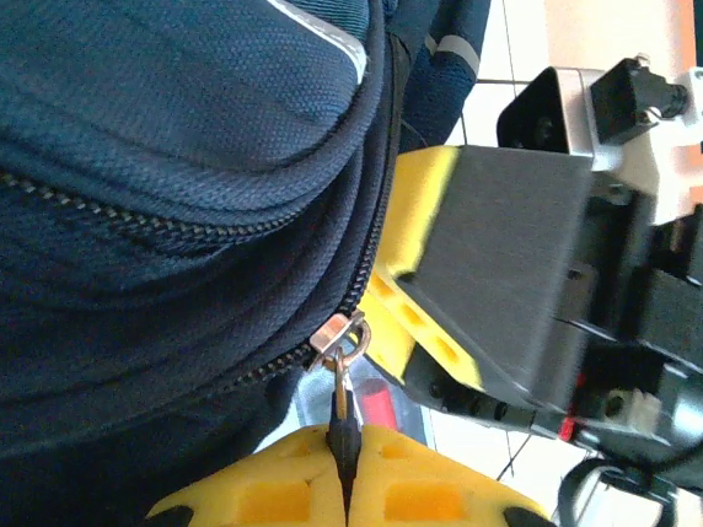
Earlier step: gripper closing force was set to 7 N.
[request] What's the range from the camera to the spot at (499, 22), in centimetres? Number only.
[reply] 40.3
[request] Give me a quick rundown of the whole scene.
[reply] A wrist camera looks at a dark blue fabric bag on the left, with yellow gripper fingers at the bottom holding a zipper pull. A second yellow and black gripper is on the right, against the bag. White tiled flooring shows in the background.
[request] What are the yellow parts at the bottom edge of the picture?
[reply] They're the fingers of the gripper the camera is mounted on.
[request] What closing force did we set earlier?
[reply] 7 N.
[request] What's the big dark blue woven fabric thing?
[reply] It's a fabric bag, likely a backpack.
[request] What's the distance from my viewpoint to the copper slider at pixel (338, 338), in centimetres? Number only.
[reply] 9.1
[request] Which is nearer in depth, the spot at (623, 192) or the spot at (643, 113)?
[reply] spot at (623, 192)
